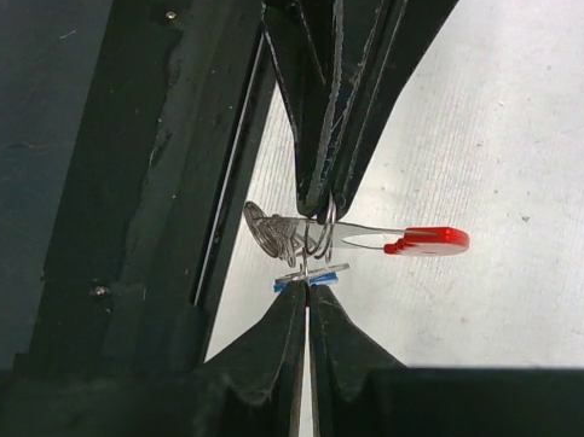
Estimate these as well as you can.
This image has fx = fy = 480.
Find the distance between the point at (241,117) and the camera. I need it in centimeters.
Looks like 41.4cm.
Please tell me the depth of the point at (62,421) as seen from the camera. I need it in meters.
0.032m or so.
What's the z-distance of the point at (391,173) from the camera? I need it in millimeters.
About 385mm from the camera.
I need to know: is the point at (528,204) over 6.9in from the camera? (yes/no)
yes
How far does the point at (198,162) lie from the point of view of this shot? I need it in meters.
0.411m or so.
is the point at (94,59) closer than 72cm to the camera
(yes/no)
yes
